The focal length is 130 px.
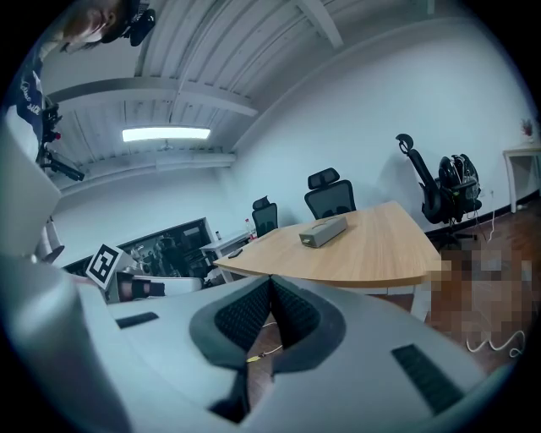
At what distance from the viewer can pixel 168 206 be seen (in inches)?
92.04

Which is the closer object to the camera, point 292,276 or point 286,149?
point 292,276

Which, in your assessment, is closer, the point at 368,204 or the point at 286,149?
the point at 368,204

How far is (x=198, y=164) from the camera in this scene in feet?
7.806

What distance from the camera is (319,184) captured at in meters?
1.355

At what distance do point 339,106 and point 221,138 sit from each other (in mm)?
2511

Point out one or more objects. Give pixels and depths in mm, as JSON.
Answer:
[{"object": "box", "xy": [323, 232], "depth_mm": 555}]

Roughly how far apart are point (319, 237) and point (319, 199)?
0.902 meters

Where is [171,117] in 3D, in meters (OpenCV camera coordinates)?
(-1.651, -1.621, 1.481)

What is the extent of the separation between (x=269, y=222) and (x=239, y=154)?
1807 mm

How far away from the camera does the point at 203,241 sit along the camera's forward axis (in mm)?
2775

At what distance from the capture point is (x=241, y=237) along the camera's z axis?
7.607 ft

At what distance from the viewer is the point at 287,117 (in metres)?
1.775

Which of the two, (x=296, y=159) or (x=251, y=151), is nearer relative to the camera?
(x=296, y=159)

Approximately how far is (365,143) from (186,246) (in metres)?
3.684

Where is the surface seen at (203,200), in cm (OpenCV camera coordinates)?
(-160.7, -33.0, 283.2)

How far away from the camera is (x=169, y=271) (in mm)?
2143

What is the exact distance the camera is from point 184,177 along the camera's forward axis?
261.9 centimetres
